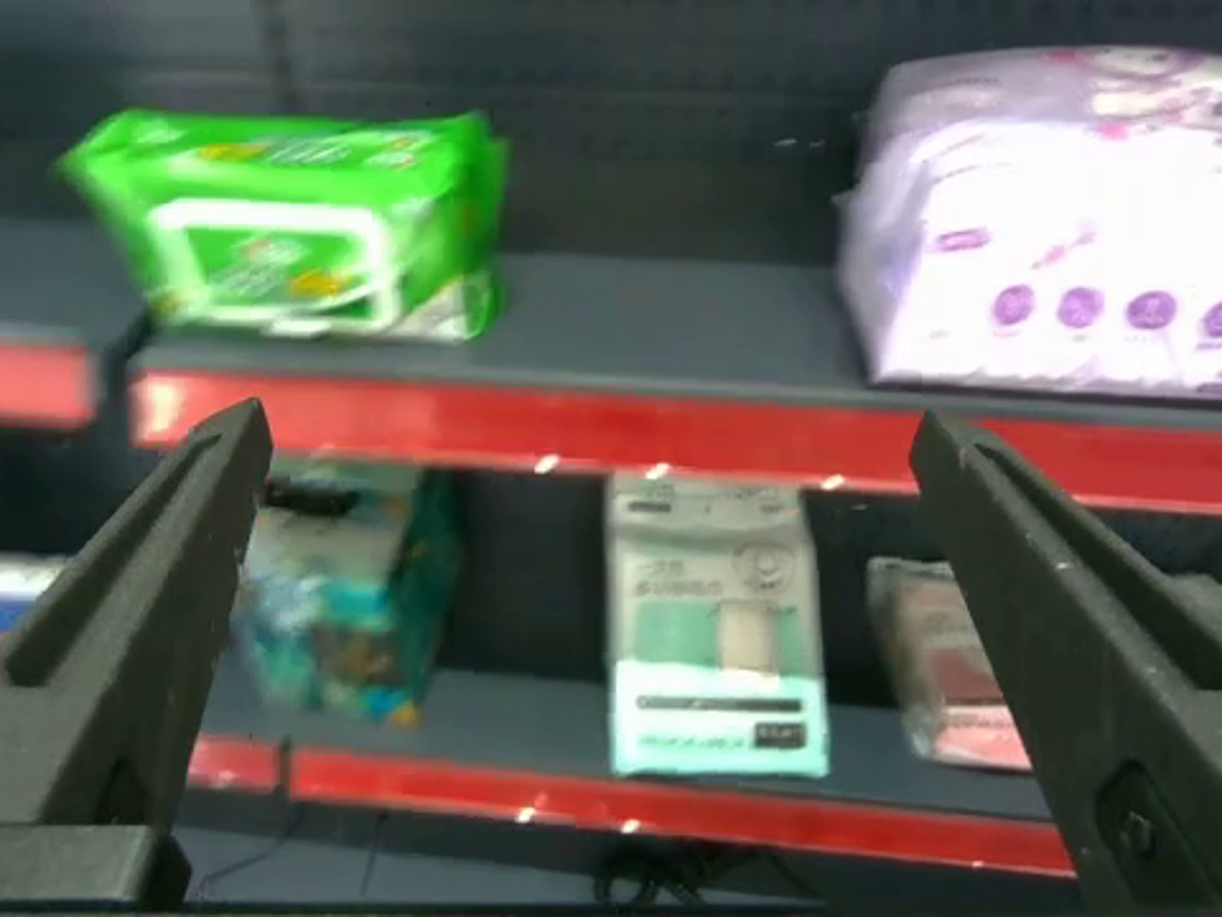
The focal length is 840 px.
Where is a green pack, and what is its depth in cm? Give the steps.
Pixel: (286, 217)
Endpoints: (281, 336), (282, 119)
Apparent size = sqrt((282 - 281)^2 + (336 - 119)^2) = 217 px
True size: about 11.0 cm
Distance from the camera = focal length * true size / apparent size = 840 * 11.0 / 217 = 42.6 cm
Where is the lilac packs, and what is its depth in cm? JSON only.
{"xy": [1098, 230], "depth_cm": 36.6}
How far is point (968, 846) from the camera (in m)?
0.674
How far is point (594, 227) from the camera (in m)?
0.556
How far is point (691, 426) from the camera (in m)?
0.418
